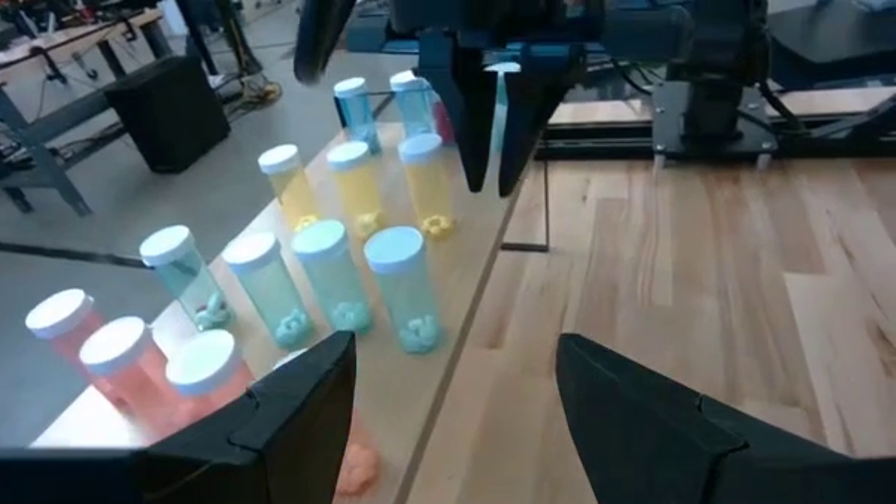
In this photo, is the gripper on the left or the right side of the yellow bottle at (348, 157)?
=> Right.
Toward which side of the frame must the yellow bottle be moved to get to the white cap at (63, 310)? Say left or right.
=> Left.
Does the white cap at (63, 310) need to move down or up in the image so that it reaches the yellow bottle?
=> Up.
